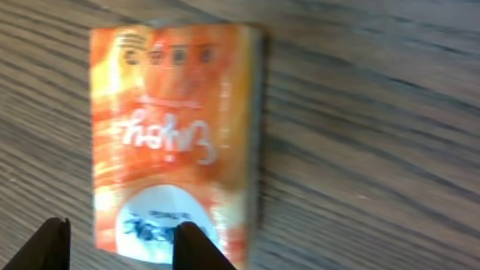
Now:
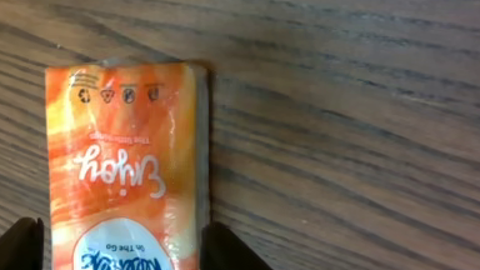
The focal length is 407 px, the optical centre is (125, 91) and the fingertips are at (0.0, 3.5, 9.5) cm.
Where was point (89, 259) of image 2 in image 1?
[132, 225]
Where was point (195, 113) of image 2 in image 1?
[249, 77]
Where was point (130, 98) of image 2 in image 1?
[180, 59]
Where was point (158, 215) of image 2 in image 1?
[206, 183]
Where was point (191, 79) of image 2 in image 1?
[247, 40]
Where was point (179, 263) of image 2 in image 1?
[226, 232]
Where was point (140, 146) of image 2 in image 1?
[189, 111]
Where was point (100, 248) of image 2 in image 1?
[143, 214]
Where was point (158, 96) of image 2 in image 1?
[210, 58]
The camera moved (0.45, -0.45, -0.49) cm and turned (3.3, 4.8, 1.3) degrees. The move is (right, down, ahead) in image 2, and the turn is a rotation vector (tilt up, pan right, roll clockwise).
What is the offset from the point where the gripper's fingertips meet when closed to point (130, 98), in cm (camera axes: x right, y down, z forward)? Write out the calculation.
Same point in image 1: (180, 59)
Lens distortion: small
Without the rotation = (180, 59) rotated by (-3.3, -4.8, -1.3) degrees = (145, 82)
Disparity in y = 82 - 98 = -16 px
Pixels from centre = 82 - 91 = -9 px
Depth = (focal length · move down - pixels from centre · move ahead) / disparity = (407 · (-0.45) - (-9) · (-0.49)) / (-16) = (-183.15 - 4.41) / (-16) = -187.56 / (-16) = 11.7 cm
Right of the camera = (x - centre x) · depth / focal length = (130 - 125) · 11.7 / 407 = 0.1 cm
Down from the camera = (y - centre y) · depth / focal length = (98 - 91) · 11.7 / 407 = 0.2 cm
Offset = (right, down, depth) - fingertips = (0.1, 0.2, 11.7) - (0.0, 3.5, 9.5) = (0.1, -3.3, 2.2) cm
Between the fingers? no
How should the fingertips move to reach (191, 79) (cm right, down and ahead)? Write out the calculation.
Same point in image 1: (247, 40)
Lens distortion: small
Without the rotation = (247, 40) rotated by (-3.3, -4.8, -1.3) degrees = (209, 62)
Disparity in x = 209 - 191 = 18 px
Pixels from centre = 209 - 125 = 84 px
Depth = (focal length · move right - pixels from centre · move ahead) / disparity = (407 · 0.45 - 84 · (-0.49)) / 18 = (183.15 - (-41.16)) / 18 = 224.31 / 18 = 12.5 cm
Right of the camera = (x - centre x) · depth / focal length = (191 - 125) · 12.5 / 407 = 2.0 cm
Down from the camera = (y - centre y) · depth / focal length = (79 - 91) · 12.5 / 407 = -0.4 cm
Offset = (right, down, depth) - fingertips = (2.0, -0.4, 12.5) - (0.0, 3.5, 9.5) = (2.0, -3.9, 3.0) cm
Between the fingers? no
